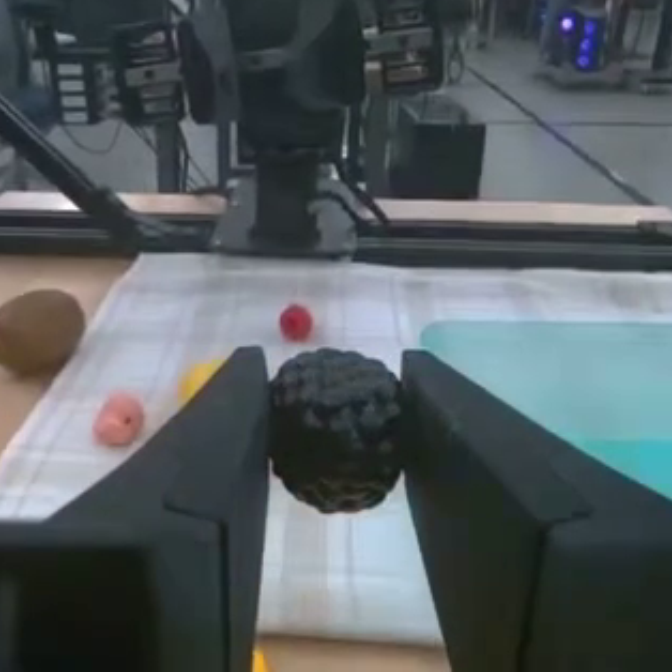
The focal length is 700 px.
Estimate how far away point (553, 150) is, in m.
3.874
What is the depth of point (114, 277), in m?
0.591
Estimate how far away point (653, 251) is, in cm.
58.3
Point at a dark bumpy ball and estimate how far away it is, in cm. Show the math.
Pixel: (332, 426)
Opposite edges: (336, 349), (336, 512)
Size in the image = 512 - 349 = 163 px
True size ≈ 2.3 cm
Distance from the camera = focal length * true size / size in the image = 700 * 2.3 / 163 = 9.9 cm
